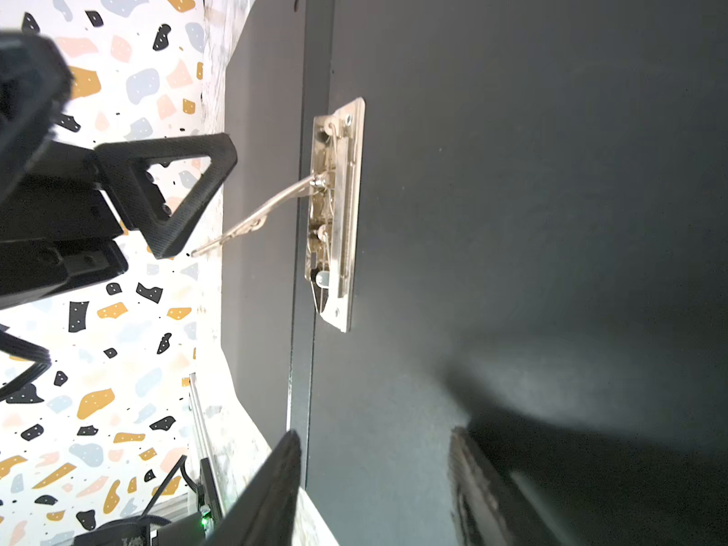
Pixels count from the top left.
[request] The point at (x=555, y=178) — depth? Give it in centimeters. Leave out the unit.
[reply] 7
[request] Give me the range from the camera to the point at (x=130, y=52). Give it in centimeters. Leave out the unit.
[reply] 49
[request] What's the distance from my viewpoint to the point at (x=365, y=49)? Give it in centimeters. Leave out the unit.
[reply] 13
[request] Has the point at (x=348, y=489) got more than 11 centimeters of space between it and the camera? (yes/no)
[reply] yes
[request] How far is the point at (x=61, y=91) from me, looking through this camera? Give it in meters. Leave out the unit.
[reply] 0.08
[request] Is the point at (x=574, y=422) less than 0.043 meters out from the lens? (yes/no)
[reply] no
